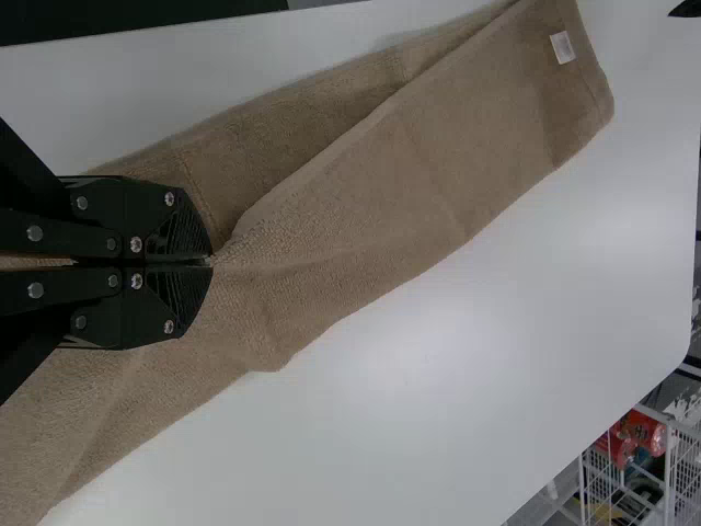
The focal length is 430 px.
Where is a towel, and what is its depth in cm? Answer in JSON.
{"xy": [334, 185], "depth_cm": 31.6}
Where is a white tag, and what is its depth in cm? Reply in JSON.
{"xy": [565, 55], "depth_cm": 41.5}
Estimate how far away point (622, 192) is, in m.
0.533
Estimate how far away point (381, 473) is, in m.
0.416
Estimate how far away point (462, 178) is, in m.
0.386
